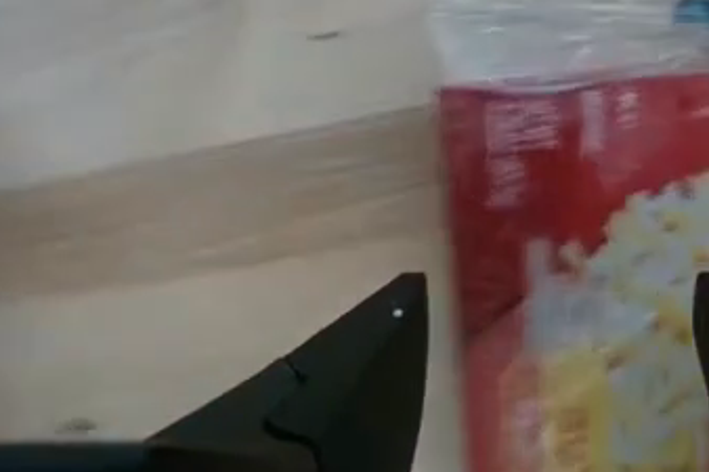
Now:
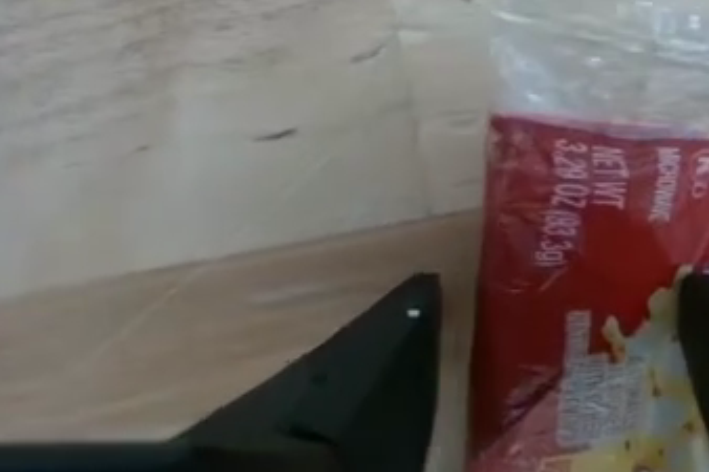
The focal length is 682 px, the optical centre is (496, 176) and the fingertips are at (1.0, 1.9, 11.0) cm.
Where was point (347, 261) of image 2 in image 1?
[389, 136]
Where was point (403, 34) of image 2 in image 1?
out of view
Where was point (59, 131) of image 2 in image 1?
[158, 34]
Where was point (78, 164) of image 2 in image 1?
[173, 59]
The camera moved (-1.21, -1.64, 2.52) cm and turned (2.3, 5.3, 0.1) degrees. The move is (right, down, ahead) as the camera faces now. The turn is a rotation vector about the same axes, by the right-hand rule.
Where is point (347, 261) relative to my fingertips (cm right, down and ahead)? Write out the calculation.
Match in image 1: (389, 136)
Lens distortion: small
Without the rotation = (389, 136) rotated by (-2.3, -5.3, -0.1) degrees = (323, 163)
Disparity in y = 163 - 261 = -98 px
Pixels from centre = 163 - 176 = -13 px
Depth = (focal length * move down - pixels from centre * move ahead) / disparity = (682 * (-1.64) - (-13) * 2.52) / (-98) = (-1118.48 - (-32.76)) / (-98) = -1085.72 / (-98) = 11.1 cm
Right of the camera = (x - centre x) * depth / focal length = (347 - 496) * 11.1 / 682 = -2.4 cm
Down from the camera = (y - centre y) * depth / focal length = (261 - 176) * 11.1 / 682 = 1.4 cm
From the fingertips = (right, down, depth) - fingertips = (-2.4, 1.4, 11.1) - (1.0, 1.9, 11.0) = (-3.4, -0.5, 0.1) cm
Is that point where the fingertips would close? maybe
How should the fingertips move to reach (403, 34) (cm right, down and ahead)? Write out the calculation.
Match in image 1: out of view, so can't triangulate
Depth ≈ 11.3 cm
Right of the camera = (x - centre x) * depth / focal length = (403 - 496) * 11.3 / 682 = -1.5 cm
Down from the camera = (y - centre y) * depth / focal length = (34 - 176) * 11.3 / 682 = -2.4 cm
From the fingertips = (right, down, depth) - fingertips = (-1.5, -2.4, 11.3) - (1.0, 1.9, 11.0) = (-2.5, -4.3, 0.3) cm
Is that point where the fingertips would close? no
